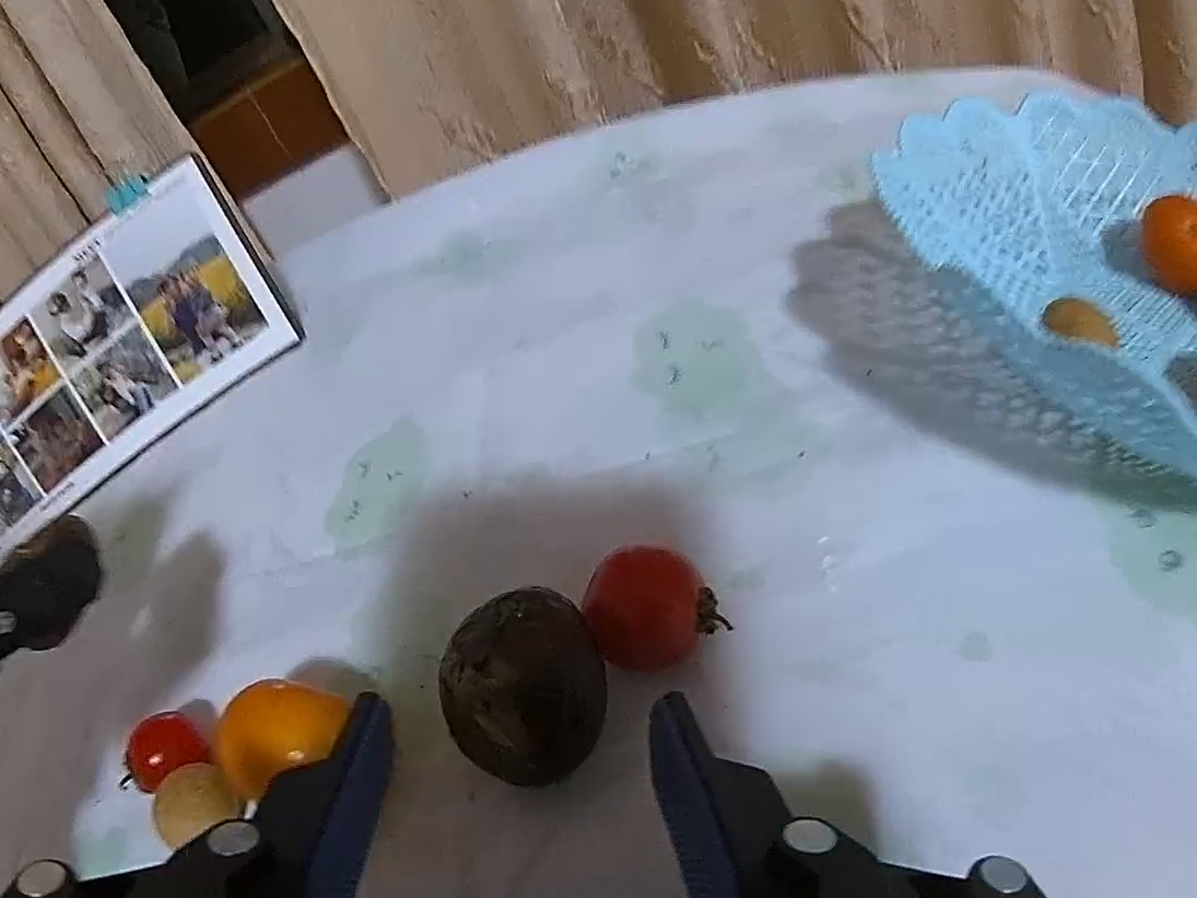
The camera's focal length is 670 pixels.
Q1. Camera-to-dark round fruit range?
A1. 13 cm

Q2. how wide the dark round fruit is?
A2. 4 cm

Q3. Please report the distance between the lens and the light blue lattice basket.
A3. 18 cm

